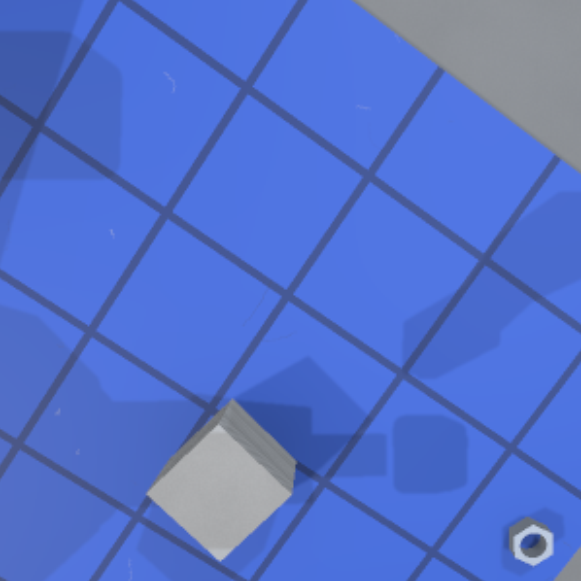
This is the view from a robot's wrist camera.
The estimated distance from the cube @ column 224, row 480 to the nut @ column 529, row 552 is 10.8 cm.
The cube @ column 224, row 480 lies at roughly 19.3 cm from the camera.
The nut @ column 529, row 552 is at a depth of 21.7 cm.
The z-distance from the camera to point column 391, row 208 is 21.3 cm.
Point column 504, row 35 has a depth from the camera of 20.8 cm.
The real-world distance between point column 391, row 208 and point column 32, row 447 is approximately 13.9 cm.
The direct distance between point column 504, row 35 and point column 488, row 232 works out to 5.8 cm.
